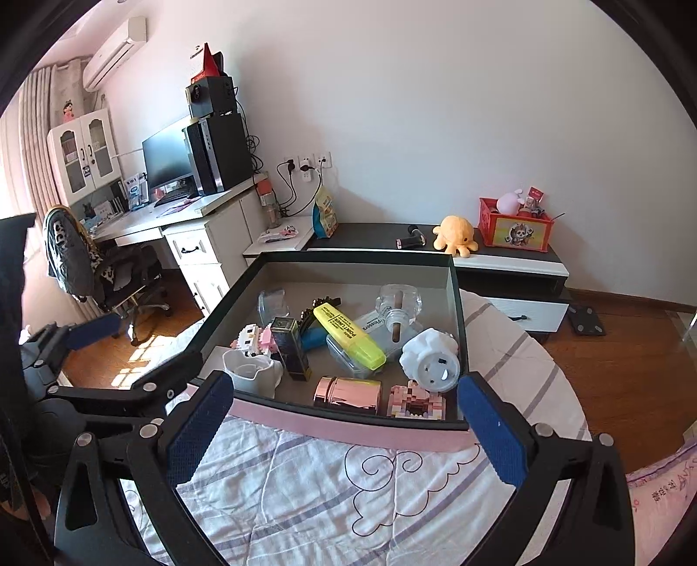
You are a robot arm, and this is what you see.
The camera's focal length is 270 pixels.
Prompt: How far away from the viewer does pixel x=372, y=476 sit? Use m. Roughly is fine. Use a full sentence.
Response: Pixel x=372, y=476 appears at a camera distance of 0.19 meters.

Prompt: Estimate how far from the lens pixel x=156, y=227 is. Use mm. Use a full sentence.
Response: The range from the camera to pixel x=156, y=227 is 1014 millimeters.

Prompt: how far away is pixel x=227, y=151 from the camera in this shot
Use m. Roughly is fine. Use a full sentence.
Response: Along the camera's viewing axis, pixel x=227, y=151 is 1.04 meters out.

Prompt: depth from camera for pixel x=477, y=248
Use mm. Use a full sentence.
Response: The camera is separated from pixel x=477, y=248 by 1040 millimeters.

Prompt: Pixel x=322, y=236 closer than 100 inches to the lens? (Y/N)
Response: Y

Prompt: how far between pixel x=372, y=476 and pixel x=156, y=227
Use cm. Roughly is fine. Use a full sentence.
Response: The distance from pixel x=372, y=476 to pixel x=156, y=227 is 132 centimeters.

